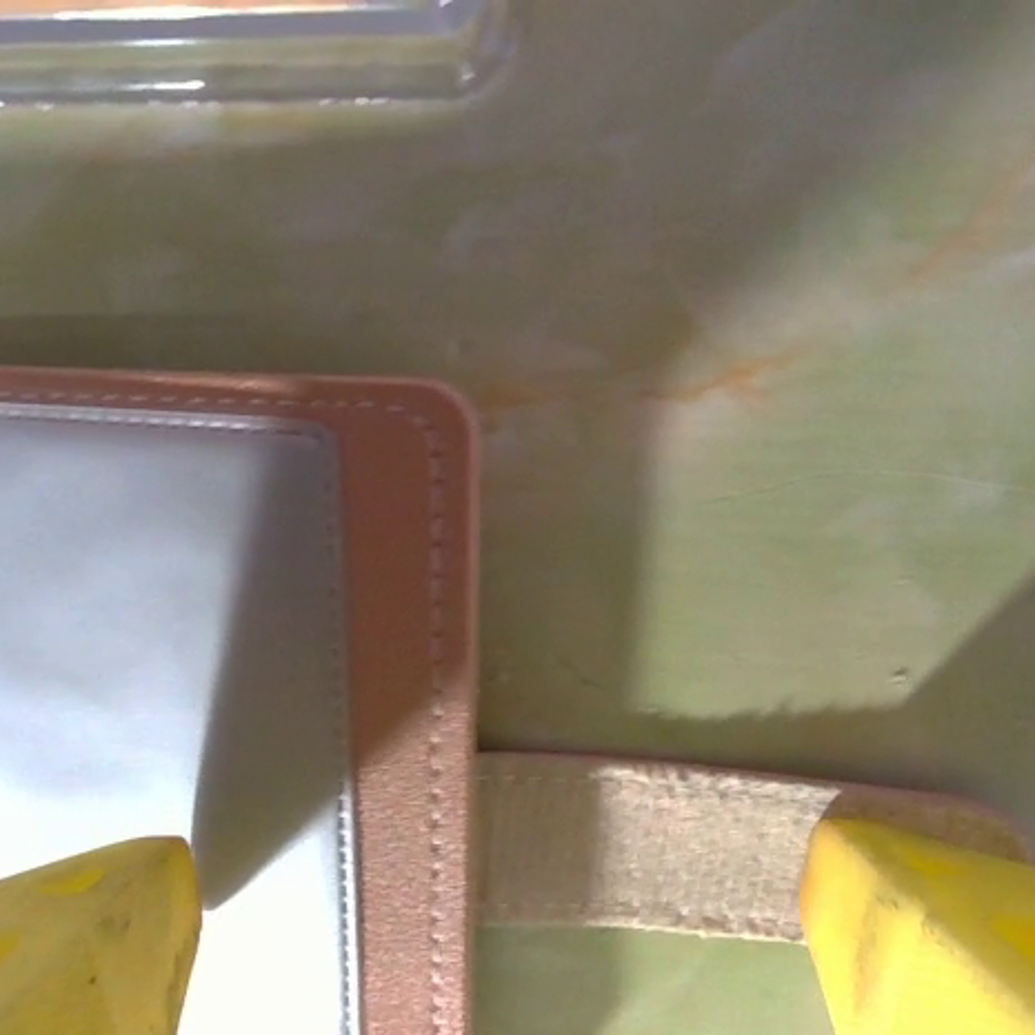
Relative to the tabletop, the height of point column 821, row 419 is 0.0 inches.
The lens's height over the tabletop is 3.4 inches.
